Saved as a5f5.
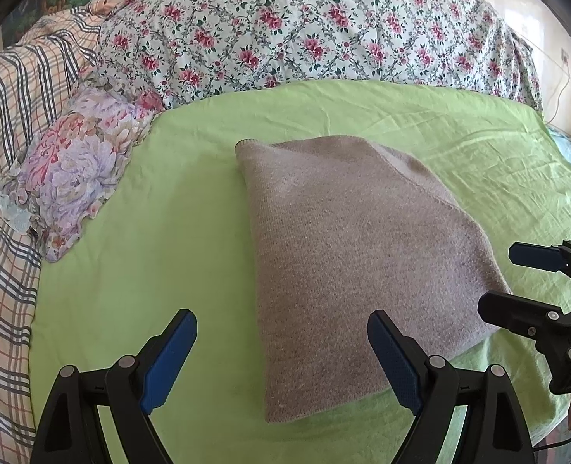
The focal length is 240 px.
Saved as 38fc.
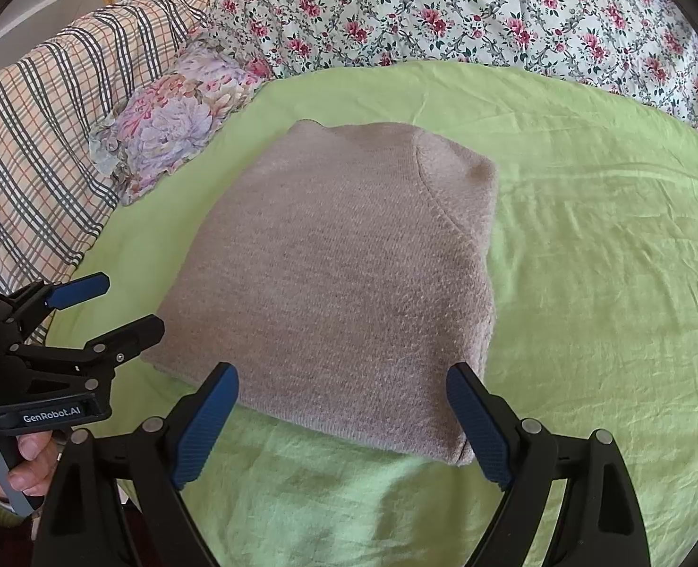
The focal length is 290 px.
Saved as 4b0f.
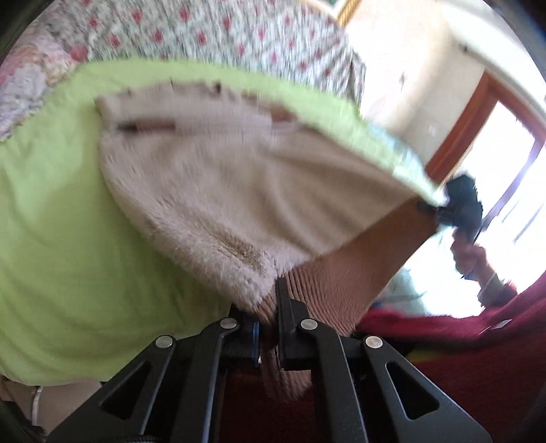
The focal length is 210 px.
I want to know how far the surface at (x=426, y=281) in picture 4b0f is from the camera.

It's 958 mm away.

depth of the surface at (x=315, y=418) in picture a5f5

It's 143 mm away.

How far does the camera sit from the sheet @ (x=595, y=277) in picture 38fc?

164 mm or so.

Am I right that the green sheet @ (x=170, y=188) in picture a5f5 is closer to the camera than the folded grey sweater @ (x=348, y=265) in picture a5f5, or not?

no

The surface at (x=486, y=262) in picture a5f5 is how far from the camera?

Maybe 163 mm.

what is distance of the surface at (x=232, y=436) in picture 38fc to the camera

Roughly 161 mm.

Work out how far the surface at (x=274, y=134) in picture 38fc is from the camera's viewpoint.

407 mm, roughly.

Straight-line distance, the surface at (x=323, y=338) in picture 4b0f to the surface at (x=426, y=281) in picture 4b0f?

~1288 mm

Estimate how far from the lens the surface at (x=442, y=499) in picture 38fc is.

I'd say 117 mm.

